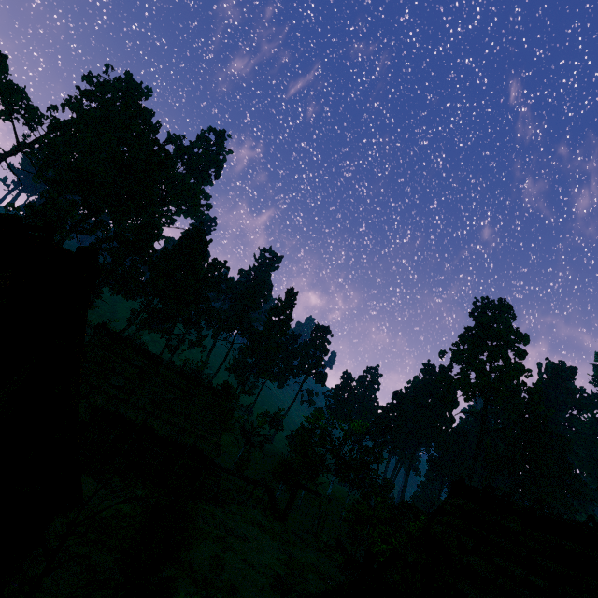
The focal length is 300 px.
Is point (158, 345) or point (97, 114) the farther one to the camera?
point (158, 345)

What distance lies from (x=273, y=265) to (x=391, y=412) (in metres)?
45.2

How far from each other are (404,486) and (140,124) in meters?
92.3

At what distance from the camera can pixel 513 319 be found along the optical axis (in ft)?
233

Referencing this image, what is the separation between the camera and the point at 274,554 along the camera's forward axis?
18.8m

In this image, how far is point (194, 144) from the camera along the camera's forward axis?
71438mm

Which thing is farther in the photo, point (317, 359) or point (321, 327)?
point (321, 327)

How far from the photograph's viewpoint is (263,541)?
19828mm

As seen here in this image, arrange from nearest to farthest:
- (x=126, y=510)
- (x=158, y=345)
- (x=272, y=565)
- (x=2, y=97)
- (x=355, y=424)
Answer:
(x=126, y=510), (x=272, y=565), (x=355, y=424), (x=2, y=97), (x=158, y=345)

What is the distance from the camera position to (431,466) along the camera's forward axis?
2596 inches

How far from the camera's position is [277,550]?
1970 centimetres

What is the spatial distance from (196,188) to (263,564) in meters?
60.7

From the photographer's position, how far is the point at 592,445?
76.4 m

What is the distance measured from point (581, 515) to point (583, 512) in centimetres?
486

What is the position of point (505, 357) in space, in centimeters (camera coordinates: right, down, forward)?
(4132, 1171, 5997)

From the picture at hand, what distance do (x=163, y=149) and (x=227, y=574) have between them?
54668 millimetres

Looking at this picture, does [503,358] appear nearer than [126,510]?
No

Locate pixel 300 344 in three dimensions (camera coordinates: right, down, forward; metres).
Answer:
(0.34, 10.96, 72.31)

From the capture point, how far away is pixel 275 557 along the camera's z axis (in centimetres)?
1844

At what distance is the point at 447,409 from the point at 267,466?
4179cm

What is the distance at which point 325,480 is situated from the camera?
6078 centimetres

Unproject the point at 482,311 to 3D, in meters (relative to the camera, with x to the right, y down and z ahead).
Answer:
(43.37, 2.98, 70.62)

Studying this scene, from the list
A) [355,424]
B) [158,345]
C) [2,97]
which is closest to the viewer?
[355,424]
